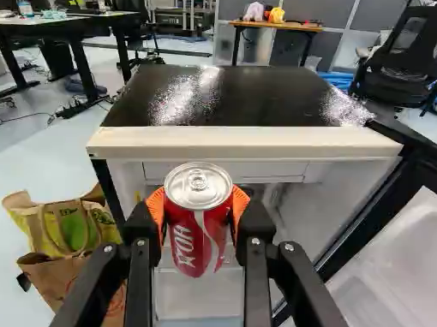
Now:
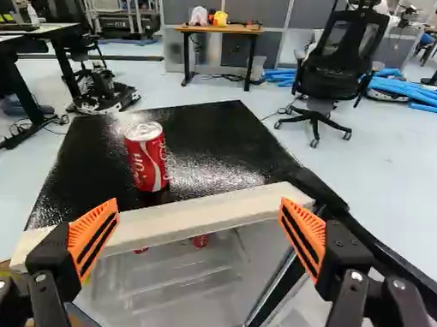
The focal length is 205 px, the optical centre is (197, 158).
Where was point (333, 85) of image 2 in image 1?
[399, 88]
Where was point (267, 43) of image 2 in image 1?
[324, 44]
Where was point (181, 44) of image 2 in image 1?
[231, 40]
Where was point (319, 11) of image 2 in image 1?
[386, 14]
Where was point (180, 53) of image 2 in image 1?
[229, 49]
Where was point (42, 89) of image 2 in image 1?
[98, 72]
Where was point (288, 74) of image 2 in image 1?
[343, 78]
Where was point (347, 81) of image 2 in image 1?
[416, 86]
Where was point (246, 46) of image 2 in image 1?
[301, 45]
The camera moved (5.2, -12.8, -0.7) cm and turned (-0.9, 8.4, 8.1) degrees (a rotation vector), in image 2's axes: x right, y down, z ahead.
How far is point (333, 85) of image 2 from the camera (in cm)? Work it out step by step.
Same point in image 1: (399, 88)
Lens distortion: too large to triangulate
Depth by eye ≈ 162.2 cm
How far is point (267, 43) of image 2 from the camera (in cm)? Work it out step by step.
Same point in image 1: (324, 44)
Lens distortion: small
Without the rotation = (324, 44) rotated by (0.9, -8.4, -8.1) degrees = (271, 34)
Shift in y = 34 - 43 = -9 px, too small to triangulate
Depth by eye ≈ 289.0 cm
